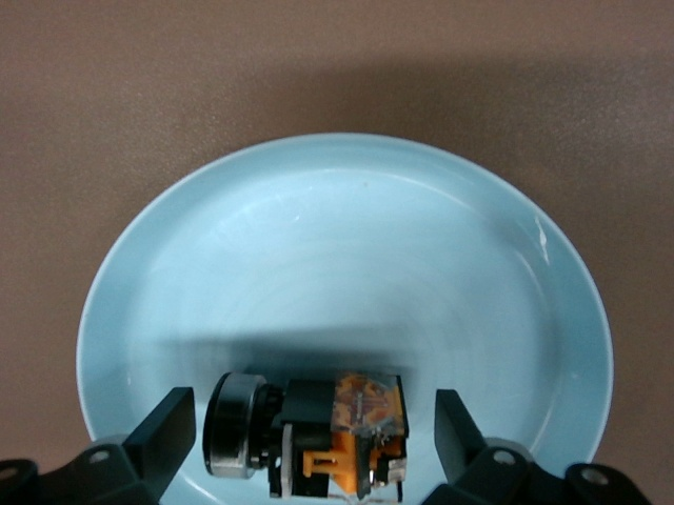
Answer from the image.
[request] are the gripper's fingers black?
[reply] yes, both fingers are black.
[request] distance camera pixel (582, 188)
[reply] approx. 5.4 in
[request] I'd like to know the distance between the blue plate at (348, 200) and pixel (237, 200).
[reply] approx. 1.4 in
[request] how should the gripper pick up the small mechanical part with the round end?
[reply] grip it gently by its solid body and avoid squeezing the clear and orange bits.
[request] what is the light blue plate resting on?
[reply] a brown surface
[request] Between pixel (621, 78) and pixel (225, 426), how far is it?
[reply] approx. 6.6 in
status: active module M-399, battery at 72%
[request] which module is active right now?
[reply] the active module is M-399.
